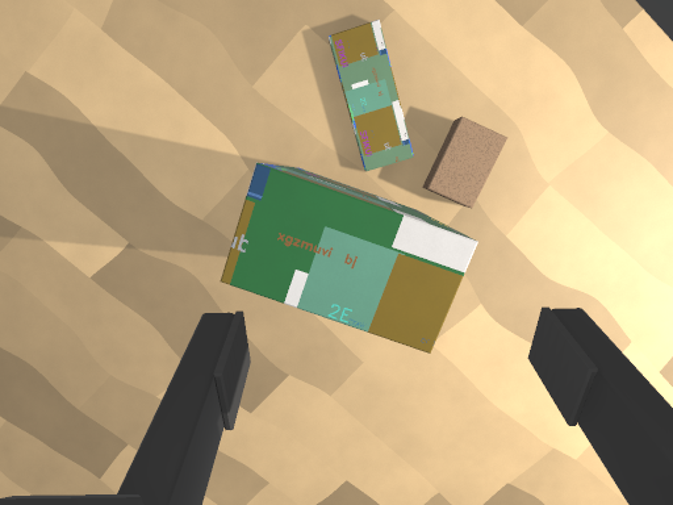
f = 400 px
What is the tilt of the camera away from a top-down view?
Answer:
about 11°
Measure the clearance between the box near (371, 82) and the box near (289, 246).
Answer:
about 0.6 in
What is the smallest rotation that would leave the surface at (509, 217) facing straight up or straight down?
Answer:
about 0°
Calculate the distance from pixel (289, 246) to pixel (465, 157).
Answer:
about 7.4 in
